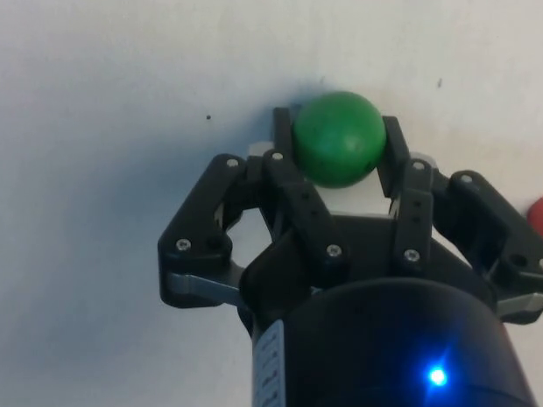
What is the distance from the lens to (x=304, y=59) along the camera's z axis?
9.76 inches

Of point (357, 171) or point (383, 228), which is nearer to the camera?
point (383, 228)

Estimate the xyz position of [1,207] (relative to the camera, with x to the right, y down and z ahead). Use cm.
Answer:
(-14.3, 0.2, 28.5)

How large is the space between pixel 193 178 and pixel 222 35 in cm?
7.8

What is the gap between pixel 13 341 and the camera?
13.71 inches

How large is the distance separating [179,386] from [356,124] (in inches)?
10.48

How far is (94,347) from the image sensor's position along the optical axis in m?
0.358

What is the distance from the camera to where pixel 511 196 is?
1.015 feet

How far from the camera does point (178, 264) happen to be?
15.2cm

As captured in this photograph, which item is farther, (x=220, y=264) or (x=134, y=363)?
(x=134, y=363)

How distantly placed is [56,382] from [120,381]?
4.4 cm

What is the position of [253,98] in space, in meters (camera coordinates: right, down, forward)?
(-0.009, -0.051, 0.258)

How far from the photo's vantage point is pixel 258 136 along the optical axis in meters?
0.270

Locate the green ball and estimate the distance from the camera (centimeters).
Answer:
[338,137], 20.9 centimeters

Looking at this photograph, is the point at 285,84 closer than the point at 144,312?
Yes

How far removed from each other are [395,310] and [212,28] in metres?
0.166

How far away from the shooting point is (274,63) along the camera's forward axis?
9.76 inches

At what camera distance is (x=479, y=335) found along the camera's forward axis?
113mm
